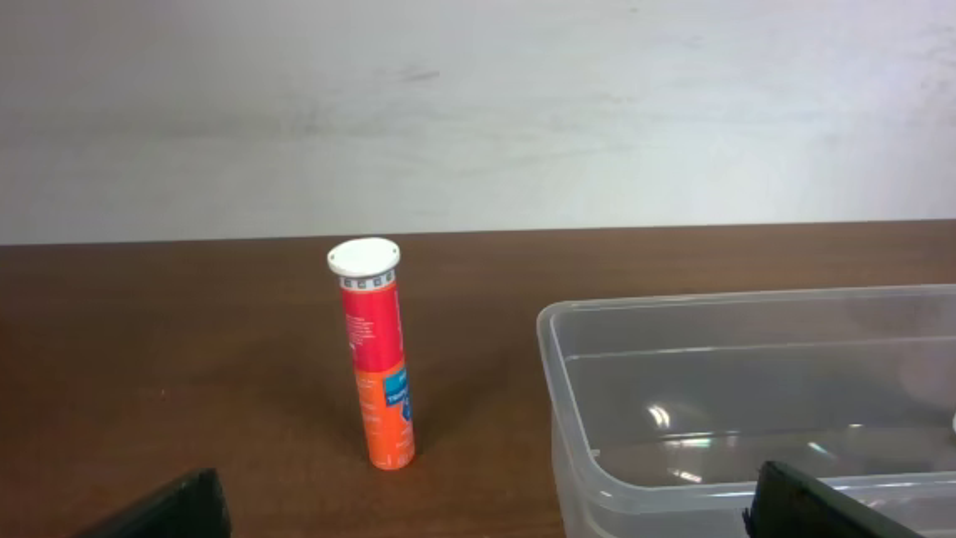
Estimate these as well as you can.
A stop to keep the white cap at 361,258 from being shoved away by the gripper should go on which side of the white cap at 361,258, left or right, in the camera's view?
Left
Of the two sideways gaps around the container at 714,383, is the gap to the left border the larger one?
Yes
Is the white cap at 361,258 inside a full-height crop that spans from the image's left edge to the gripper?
Yes
